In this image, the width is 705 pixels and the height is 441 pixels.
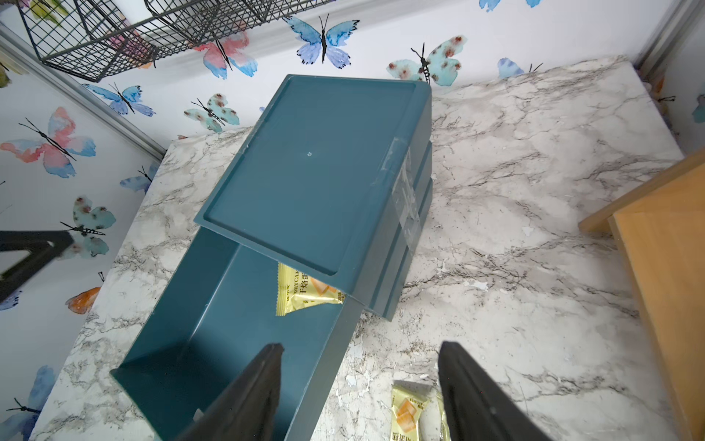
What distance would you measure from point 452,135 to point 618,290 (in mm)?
321

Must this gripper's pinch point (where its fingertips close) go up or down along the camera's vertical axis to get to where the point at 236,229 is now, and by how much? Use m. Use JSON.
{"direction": "up", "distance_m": 0.042}

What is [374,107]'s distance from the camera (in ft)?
0.803

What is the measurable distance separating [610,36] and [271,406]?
2.243 feet

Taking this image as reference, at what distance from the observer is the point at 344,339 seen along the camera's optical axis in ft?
0.687

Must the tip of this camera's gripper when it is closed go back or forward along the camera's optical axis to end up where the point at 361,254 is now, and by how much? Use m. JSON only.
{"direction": "forward", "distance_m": 0.092}

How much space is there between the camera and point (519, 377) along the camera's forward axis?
0.303 m

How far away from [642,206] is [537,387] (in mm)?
221

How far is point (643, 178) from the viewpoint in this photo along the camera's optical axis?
1.162 ft

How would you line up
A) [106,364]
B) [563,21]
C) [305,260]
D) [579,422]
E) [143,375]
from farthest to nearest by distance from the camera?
[106,364] > [563,21] > [579,422] > [143,375] > [305,260]

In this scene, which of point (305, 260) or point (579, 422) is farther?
point (579, 422)

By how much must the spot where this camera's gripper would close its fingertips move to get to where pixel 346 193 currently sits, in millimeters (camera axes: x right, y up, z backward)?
(-7, 72, -119)

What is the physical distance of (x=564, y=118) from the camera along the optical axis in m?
0.426

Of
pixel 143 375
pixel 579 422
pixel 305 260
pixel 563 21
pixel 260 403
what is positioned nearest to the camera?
pixel 260 403

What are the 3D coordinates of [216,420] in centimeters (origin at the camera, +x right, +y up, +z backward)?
(-3.5, -4.8, -6.3)

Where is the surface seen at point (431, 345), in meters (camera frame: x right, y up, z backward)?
(0.107, -0.163, -0.342)

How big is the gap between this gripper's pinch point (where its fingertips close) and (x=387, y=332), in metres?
0.293

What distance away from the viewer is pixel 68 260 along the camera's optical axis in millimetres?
582

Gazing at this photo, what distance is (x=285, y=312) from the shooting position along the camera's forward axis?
0.246 m

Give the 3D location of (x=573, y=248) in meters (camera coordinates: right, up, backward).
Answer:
(0.305, -0.039, -0.343)

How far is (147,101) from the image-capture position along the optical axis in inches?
24.97

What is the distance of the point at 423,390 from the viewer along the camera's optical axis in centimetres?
32.3

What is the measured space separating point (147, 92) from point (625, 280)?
0.982m

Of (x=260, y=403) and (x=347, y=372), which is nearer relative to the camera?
(x=260, y=403)

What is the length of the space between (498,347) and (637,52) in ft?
1.814

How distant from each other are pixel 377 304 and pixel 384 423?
177mm

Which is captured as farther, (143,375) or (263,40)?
(263,40)
